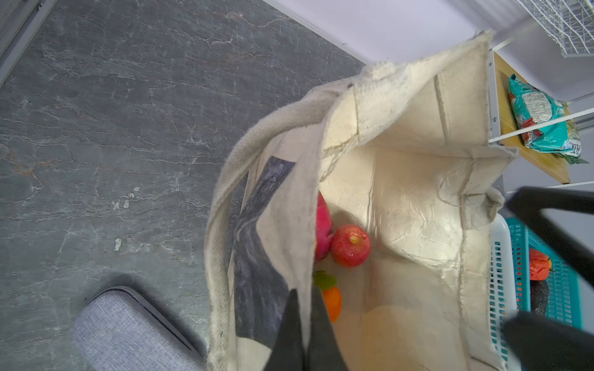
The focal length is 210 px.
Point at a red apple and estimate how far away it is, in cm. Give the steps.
Pixel: (349, 245)
Edge pixels: (333, 237), (368, 255)
Size in the image = √((368 - 333)² + (255 - 237)²) = 39 px
True size ≈ 5.7 cm
Depth = focal length × true size / size in the image = 210 × 5.7 / 39 = 30.7 cm
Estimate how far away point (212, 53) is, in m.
0.36
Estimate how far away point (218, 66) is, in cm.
36.4
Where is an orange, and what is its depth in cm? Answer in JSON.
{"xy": [333, 298], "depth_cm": 28.9}
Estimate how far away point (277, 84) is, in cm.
40.5
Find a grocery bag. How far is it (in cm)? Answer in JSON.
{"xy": [393, 119], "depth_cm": 11.5}
